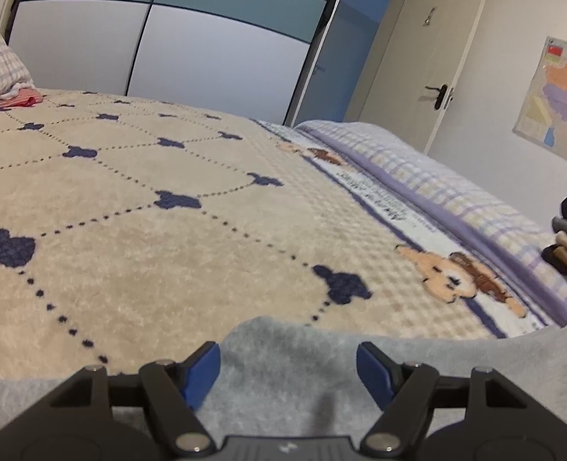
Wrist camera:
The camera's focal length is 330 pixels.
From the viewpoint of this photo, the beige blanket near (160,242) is 271 millimetres away.
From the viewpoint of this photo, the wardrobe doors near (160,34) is 1288 millimetres away.
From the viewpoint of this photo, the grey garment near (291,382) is 161 millimetres away.
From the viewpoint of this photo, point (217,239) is 310 millimetres away.
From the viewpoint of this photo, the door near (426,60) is 1896 millimetres away.
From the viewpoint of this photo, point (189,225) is 318 millimetres away.
